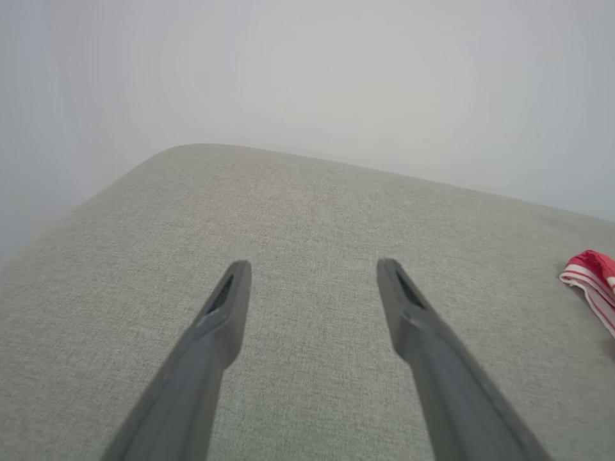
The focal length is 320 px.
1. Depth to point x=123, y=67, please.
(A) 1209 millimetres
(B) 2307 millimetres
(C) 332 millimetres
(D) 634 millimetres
(D) 634 millimetres
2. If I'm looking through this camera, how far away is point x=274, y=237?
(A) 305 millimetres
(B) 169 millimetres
(A) 305 millimetres
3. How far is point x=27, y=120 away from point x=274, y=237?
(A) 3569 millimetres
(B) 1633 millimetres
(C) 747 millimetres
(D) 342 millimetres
(C) 747 millimetres
